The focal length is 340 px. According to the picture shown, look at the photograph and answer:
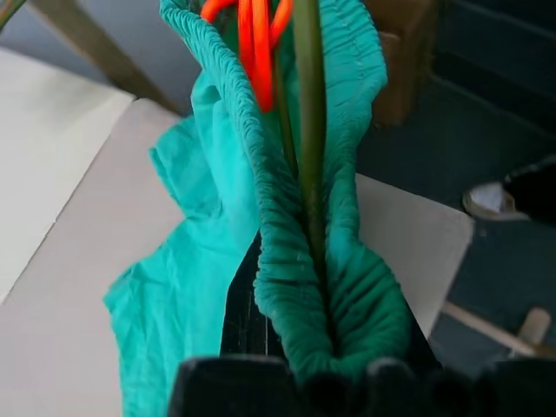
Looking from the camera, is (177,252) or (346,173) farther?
(177,252)

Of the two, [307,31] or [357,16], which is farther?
[357,16]

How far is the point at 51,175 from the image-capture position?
0.433 metres

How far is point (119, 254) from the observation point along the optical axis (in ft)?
1.164

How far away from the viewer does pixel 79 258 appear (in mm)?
369

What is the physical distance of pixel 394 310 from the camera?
6.5 centimetres

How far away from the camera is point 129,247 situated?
35.4cm

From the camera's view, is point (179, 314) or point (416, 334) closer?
point (416, 334)

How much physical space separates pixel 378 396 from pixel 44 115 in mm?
582

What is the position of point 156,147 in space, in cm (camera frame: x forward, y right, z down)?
(32.4, -11.3, -5.6)

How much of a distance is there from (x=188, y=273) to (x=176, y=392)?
248mm

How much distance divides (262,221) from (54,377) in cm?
36.4

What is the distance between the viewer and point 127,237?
0.361m

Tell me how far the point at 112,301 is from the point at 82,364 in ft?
0.246

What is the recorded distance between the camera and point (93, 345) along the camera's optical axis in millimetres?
323

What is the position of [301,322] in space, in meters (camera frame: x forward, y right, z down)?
(0.063, 0.005, 0.021)

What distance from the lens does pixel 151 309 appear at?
0.919 feet
